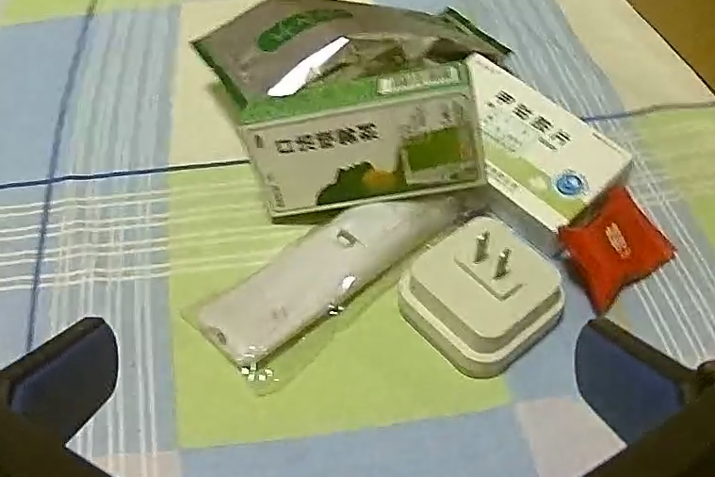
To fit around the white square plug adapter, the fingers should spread 0.066 m.
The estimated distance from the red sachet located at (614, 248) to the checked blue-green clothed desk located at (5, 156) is 0.352 m.
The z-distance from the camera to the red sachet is 0.330 m.
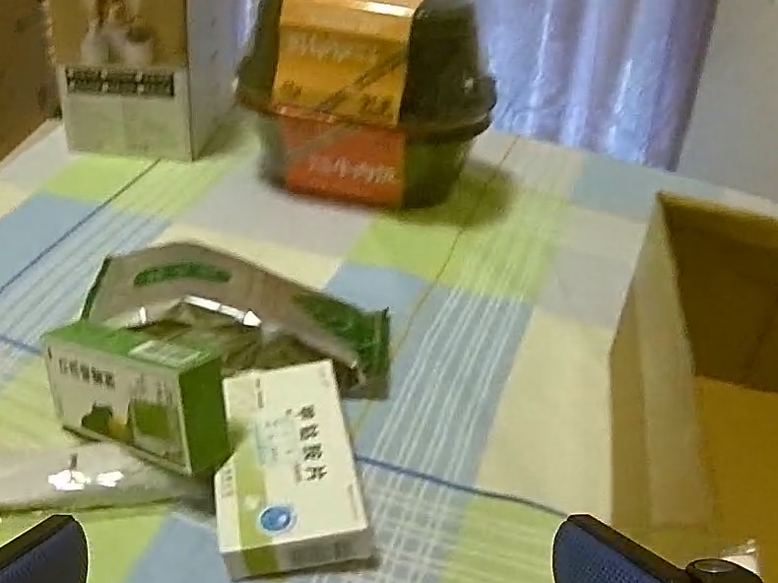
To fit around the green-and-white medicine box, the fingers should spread 0.059 m.
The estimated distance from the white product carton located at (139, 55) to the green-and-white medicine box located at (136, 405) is 0.361 m.
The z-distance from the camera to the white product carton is 0.582 m.
